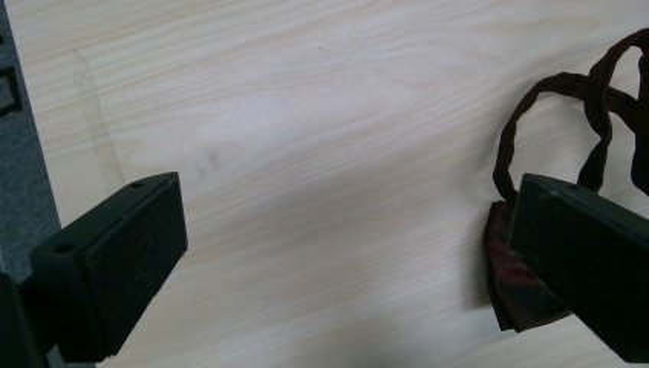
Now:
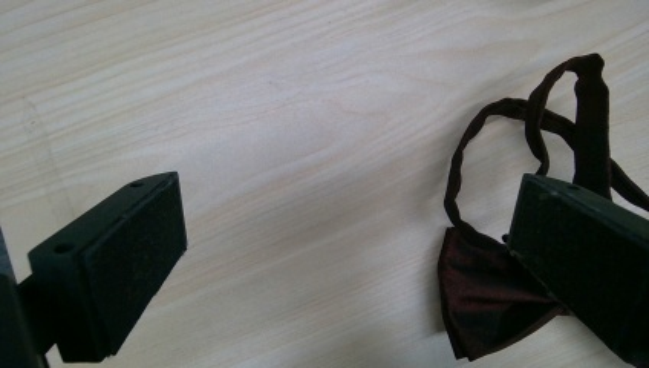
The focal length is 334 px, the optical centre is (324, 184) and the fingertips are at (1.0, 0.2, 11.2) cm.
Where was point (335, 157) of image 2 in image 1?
[382, 125]
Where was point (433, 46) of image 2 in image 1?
[487, 20]
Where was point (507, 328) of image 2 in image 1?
[556, 303]
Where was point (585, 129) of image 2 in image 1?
[645, 108]
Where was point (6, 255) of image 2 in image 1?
[54, 204]
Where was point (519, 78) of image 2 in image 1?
[575, 56]
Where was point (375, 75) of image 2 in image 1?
[427, 46]
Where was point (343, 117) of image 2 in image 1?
[392, 86]
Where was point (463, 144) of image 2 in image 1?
[513, 120]
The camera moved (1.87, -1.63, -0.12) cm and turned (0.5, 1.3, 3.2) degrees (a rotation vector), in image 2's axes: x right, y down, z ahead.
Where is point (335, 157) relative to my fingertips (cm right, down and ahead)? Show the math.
Match in image 1: (382, 125)
Lens distortion: small
With the camera's turn undone = (382, 125) rotated by (-0.5, -1.3, -3.2) degrees = (371, 125)
Parallax in x = 371 − 335 = 36 px
Pixels from centre = 371 − 324 = 47 px
Depth = (focal length × move right − pixels from centre × move ahead) ÷ parallax = (334 × 1.87 − 47 × (-0.12)) ÷ 36 = (624.58 − (-5.64)) ÷ 36 = 630.22 ÷ 36 = 17.5 cm
Right of the camera = (x − centre x) × depth ÷ focal length = (335 − 324) × 17.5 ÷ 334 = 0.6 cm
Down from the camera = (y − centre y) × depth ÷ focal length = (157 − 184) × 17.5 ÷ 334 = -1.4 cm
Offset = (right, down, depth) − fingertips = (0.6, -1.4, 17.5) − (1.0, 0.2, 11.2) = (-0.4, -1.6, 6.3) cm
Is that point where the fingertips would close? no
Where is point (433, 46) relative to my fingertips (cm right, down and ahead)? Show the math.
Match in image 1: (487, 20)
Lens distortion: small
With the camera's turn undone = (487, 20) rotated by (-0.5, -1.3, -3.2) degrees = (468, 17)
Parallax in x = 468 − 433 = 35 px
Pixels from centre = 468 − 324 = 144 px
Depth = (focal length × move right − pixels from centre × move ahead) ÷ parallax = (334 × 1.87 − 144 × (-0.12)) ÷ 35 = (624.58 − (-17.28)) ÷ 35 = 641.86 ÷ 35 = 18.3 cm
Right of the camera = (x − centre x) × depth ÷ focal length = (433 − 324) × 18.3 ÷ 334 = 6.0 cm
Down from the camera = (y − centre y) × depth ÷ focal length = (46 − 184) × 18.3 ÷ 334 = -7.6 cm
Offset = (right, down, depth) − fingertips = (6.0, -7.6, 18.3) − (1.0, 0.2, 11.2) = (5.0, -7.8, 7.1) cm
Is that point where the fingertips would close? no
